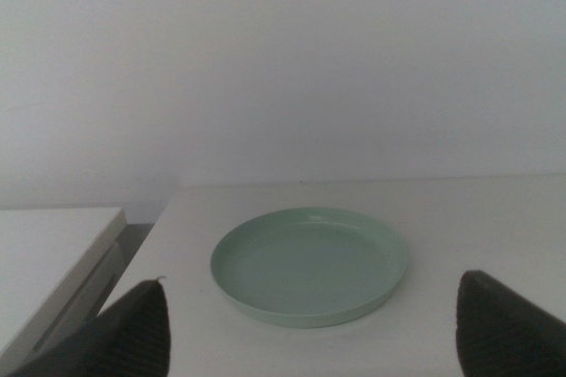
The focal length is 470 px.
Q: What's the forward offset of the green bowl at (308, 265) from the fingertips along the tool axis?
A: Close to 29.8 centimeters.
